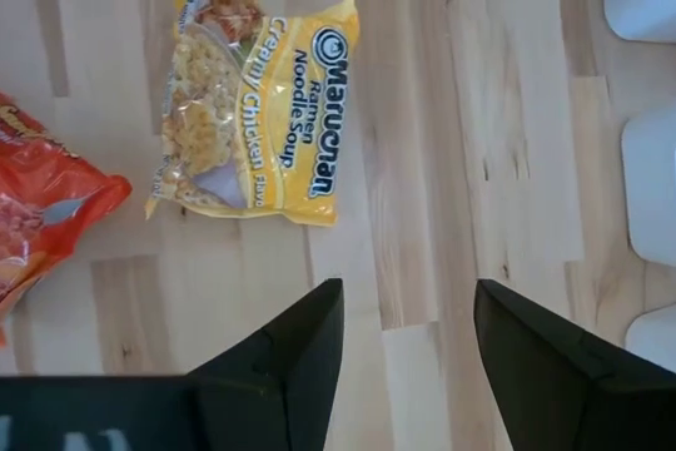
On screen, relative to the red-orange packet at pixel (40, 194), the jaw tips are lower.
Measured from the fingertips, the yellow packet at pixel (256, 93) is 17.1 cm away.
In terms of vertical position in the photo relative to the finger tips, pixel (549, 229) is further up.
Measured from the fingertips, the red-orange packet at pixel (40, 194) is 20.2 cm away.
